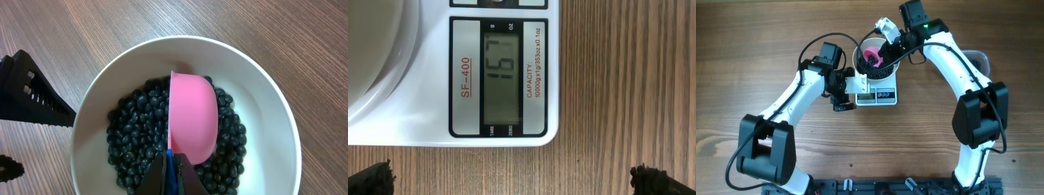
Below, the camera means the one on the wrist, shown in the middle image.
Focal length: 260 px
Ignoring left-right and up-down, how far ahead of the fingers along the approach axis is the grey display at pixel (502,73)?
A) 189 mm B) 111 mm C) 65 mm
C)

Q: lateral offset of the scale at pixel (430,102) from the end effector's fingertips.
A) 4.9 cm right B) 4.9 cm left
B)

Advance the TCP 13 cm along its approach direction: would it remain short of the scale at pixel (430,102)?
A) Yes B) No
B)

